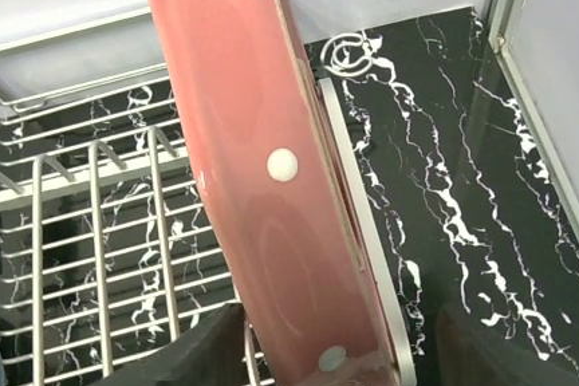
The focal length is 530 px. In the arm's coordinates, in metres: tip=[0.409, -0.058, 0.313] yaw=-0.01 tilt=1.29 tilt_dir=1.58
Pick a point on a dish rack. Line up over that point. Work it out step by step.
Dish rack: pixel (74, 228)
Spot straight below the gripper: (339, 316)
Error right in the image: about -0.282 m
Error up in the image: about 0.182 m
Image right, in the arm's axes = (cos(yaw), sin(yaw)) = (cos(-0.01), sin(-0.01)) = (1.000, -0.010)
Image up, in the arm's axes = (-sin(yaw), cos(yaw)) = (0.010, 1.000)
Move = error right * image right + error up * image up = -0.282 * (1.000, -0.010) + 0.182 * (0.010, 1.000) = (-0.280, 0.185) m
New position = tip + move = (0.409, -0.058) + (-0.280, 0.185) = (0.129, 0.127) m
Distance to move = sqrt((-0.280)^2 + 0.185^2) = 0.336 m
Already lined up (within 0.02 m)? 0.336 >= 0.02, so no
